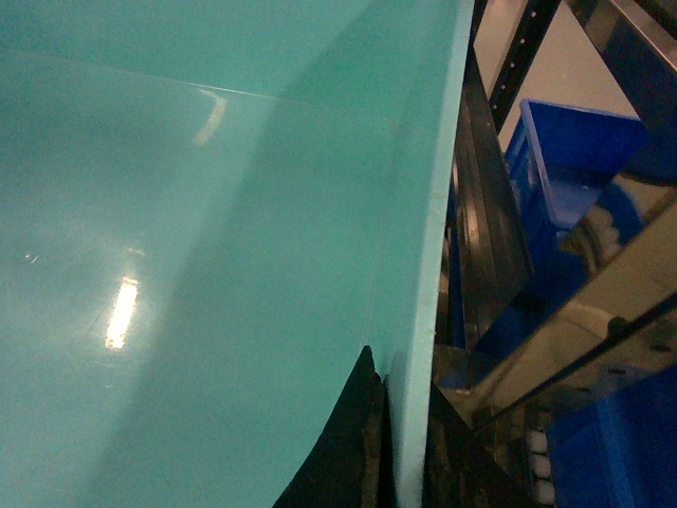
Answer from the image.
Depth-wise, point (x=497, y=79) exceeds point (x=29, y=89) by sixty-six centimetres.
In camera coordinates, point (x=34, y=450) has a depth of fifteen centimetres.
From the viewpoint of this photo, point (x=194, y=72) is twenty-one centimetres away.
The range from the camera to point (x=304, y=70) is twenty centimetres.
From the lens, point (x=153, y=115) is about twenty centimetres away.
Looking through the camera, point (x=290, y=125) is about twenty centimetres away.
